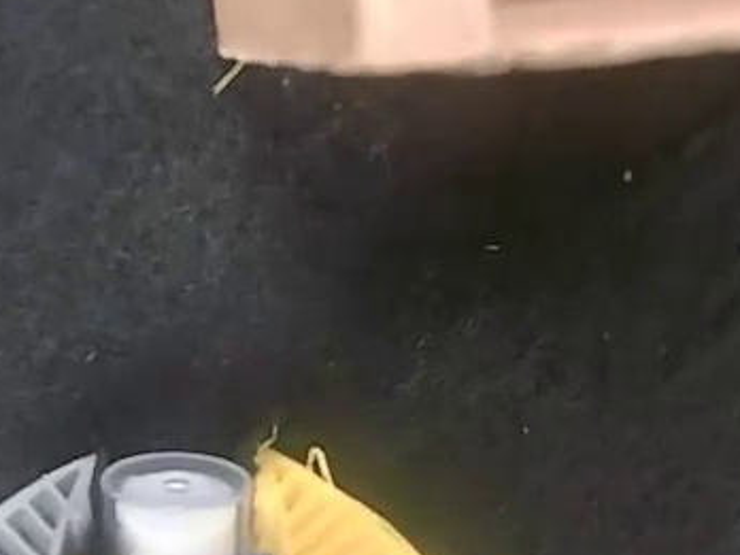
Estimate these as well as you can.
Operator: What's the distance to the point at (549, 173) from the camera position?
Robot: 13.8 centimetres
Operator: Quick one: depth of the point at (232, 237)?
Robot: 12.5 centimetres
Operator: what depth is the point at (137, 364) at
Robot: 12.3 centimetres
